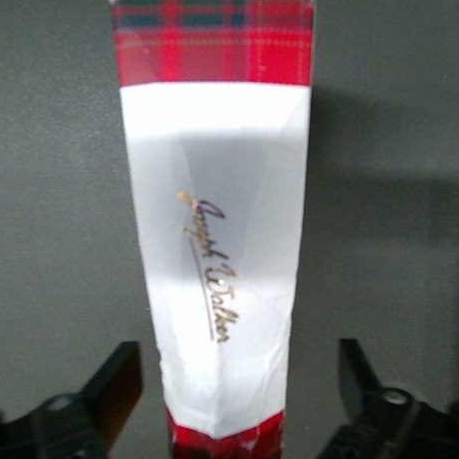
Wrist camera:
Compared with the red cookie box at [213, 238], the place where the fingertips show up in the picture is lower.
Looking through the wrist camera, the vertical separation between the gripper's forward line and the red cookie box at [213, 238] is 6 cm up.
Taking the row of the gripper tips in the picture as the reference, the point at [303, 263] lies above it.
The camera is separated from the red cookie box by 8 cm.
